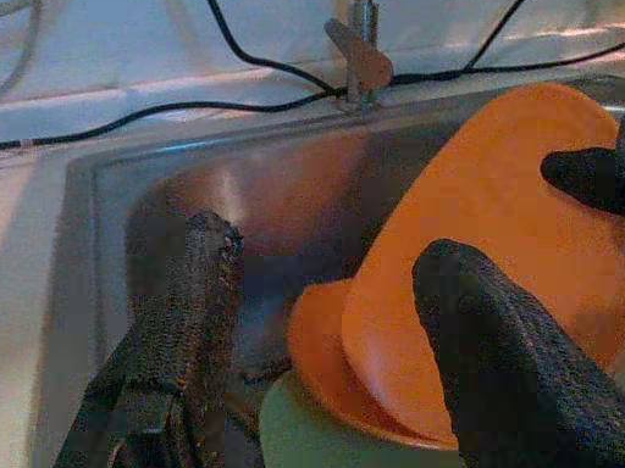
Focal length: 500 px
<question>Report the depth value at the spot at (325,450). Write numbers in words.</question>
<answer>thirty-two centimetres</answer>
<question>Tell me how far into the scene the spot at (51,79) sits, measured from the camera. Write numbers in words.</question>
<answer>forty centimetres</answer>
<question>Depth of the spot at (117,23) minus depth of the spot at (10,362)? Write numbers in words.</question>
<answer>twenty-two centimetres</answer>
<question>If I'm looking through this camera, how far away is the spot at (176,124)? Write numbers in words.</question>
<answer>forty-four centimetres</answer>
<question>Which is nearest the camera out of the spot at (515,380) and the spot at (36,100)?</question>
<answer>the spot at (515,380)</answer>
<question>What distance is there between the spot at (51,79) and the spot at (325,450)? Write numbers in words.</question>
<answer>thirty-seven centimetres</answer>
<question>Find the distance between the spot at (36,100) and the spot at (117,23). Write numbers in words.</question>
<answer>ten centimetres</answer>
